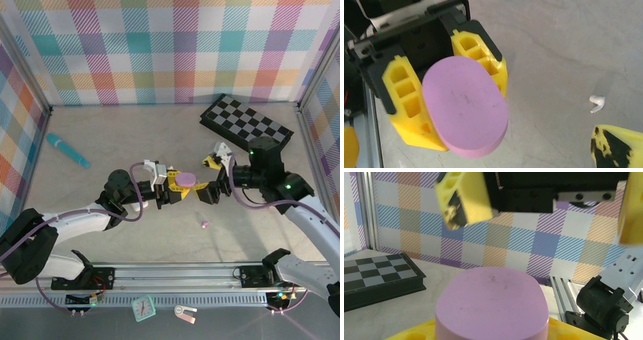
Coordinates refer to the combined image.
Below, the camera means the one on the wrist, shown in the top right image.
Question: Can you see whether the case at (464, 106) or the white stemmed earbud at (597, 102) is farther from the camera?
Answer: white stemmed earbud

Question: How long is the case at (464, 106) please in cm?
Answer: 5.9

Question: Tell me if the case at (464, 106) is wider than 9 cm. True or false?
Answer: False.

